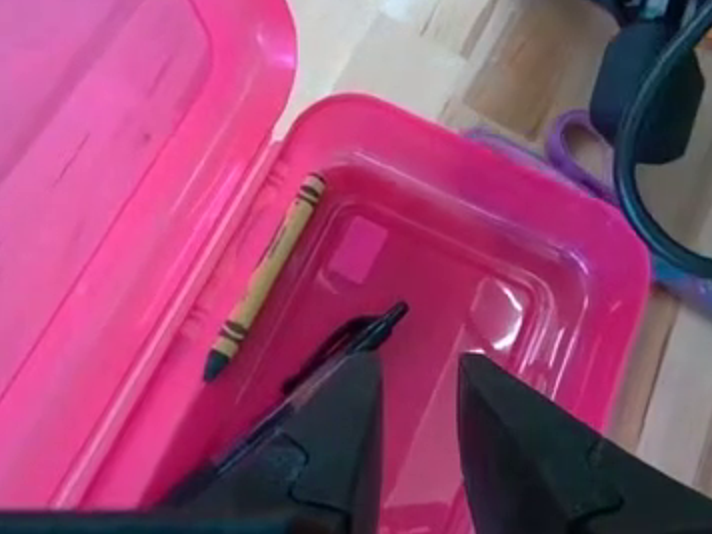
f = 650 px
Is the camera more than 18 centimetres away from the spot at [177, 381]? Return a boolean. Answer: True
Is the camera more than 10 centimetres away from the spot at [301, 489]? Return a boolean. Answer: False
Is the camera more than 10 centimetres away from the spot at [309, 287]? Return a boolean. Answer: True
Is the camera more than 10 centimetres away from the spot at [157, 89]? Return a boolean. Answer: True
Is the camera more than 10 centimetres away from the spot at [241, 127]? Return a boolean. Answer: True
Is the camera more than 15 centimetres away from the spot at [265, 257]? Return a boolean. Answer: True
